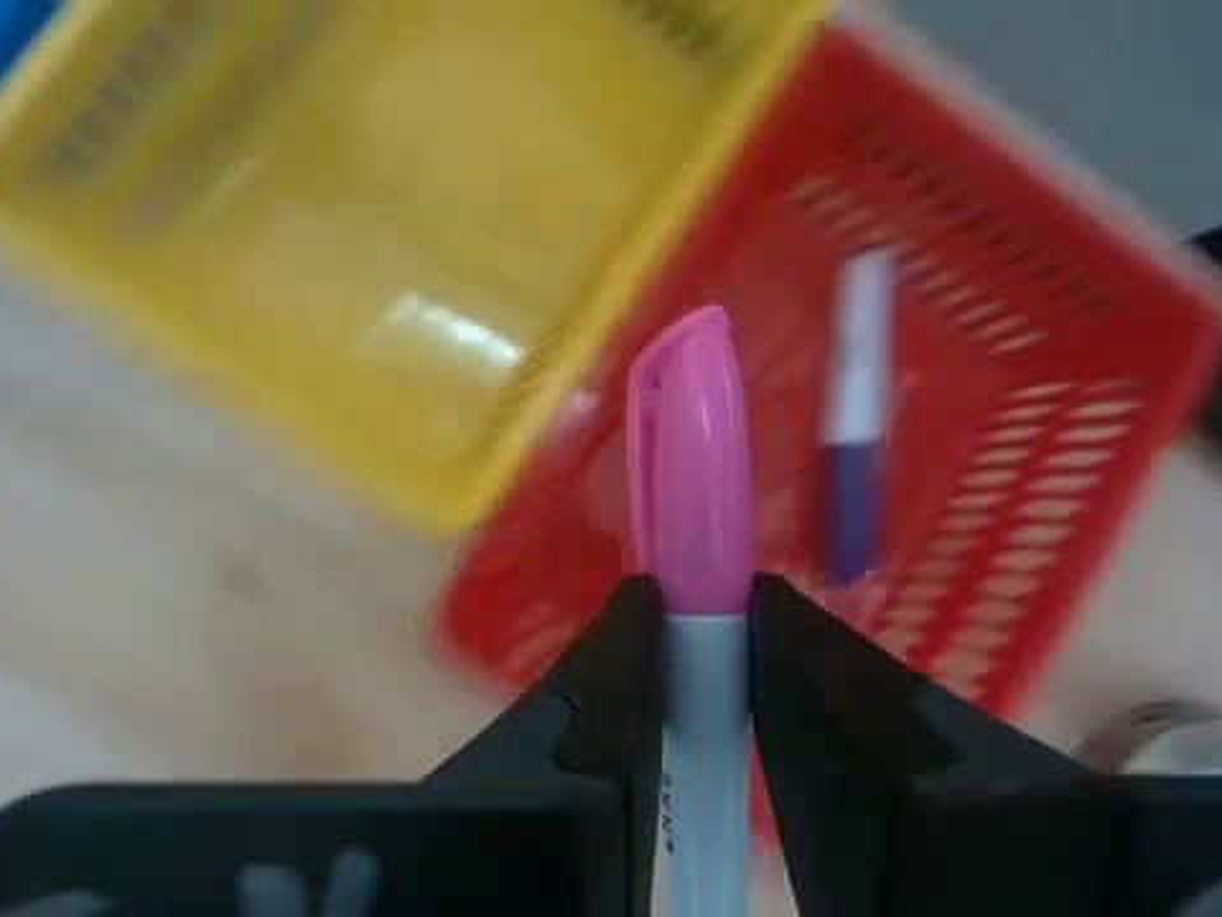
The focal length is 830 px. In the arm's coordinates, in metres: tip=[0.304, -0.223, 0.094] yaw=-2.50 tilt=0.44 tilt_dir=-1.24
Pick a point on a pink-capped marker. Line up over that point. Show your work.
Pink-capped marker: pixel (691, 472)
Where the gripper would land: (704, 601)
Offset right in the image ≈ -0.003 m
Offset up in the image ≈ 0.016 m
Image right, in the arm's axes = (cos(yaw), sin(yaw)) = (cos(-2.50), sin(-2.50)) = (-0.801, -0.598)
Image up, in the arm's axes = (-sin(yaw), cos(yaw)) = (0.598, -0.801)
Move = offset right * image right + offset up * image up = -0.003 * (-0.801, -0.598) + 0.016 * (0.598, -0.801) = (0.012, -0.011) m
Goal = tip + move = (0.304, -0.223) + (0.012, -0.011) = (0.316, -0.234) m
Distance to move = sqrt(0.012^2 + (-0.011)^2) = 0.016 m
Lined up to begin with (within 0.02 m)? 0.016 < 0.02, so yes
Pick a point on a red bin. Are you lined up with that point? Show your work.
Red bin: pixel (1004, 434)
Where the gripper would land: (704, 601)
Offset right in the image ≈ 0.108 m
Offset up in the image ≈ 0.032 m
Image right, in the arm's axes = (cos(yaw), sin(yaw)) = (cos(-2.50), sin(-2.50)) = (-0.801, -0.598)
Image up, in the arm's axes = (-sin(yaw), cos(yaw)) = (0.598, -0.801)
Move = offset right * image right + offset up * image up = 0.108 * (-0.801, -0.598) + 0.032 * (0.598, -0.801) = (-0.067, -0.090) m
Goal = tip + move = (0.304, -0.223) + (-0.067, -0.090) = (0.237, -0.313) m
Distance to move = sqrt((-0.067)^2 + (-0.090)^2) = 0.112 m
Lined up (within 0.02 m)? 0.112 >= 0.02, so no
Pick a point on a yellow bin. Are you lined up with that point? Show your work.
Yellow bin: pixel (380, 233)
Where the gripper would land: (704, 601)
Offset right in the image ≈ -0.058 m
Offset up in the image ≈ 0.081 m
Image right, in the arm's axes = (cos(yaw), sin(yaw)) = (cos(-2.50), sin(-2.50)) = (-0.801, -0.598)
Image up, in the arm's axes = (-sin(yaw), cos(yaw)) = (0.598, -0.801)
Move = offset right * image right + offset up * image up = -0.058 * (-0.801, -0.598) + 0.081 * (0.598, -0.801) = (0.095, -0.030) m
Goal = tip + move = (0.304, -0.223) + (0.095, -0.030) = (0.399, -0.253) m
Distance to move = sqrt(0.095^2 + (-0.030)^2) = 0.100 m
Lined up (within 0.02 m)? 0.100 >= 0.02, so no
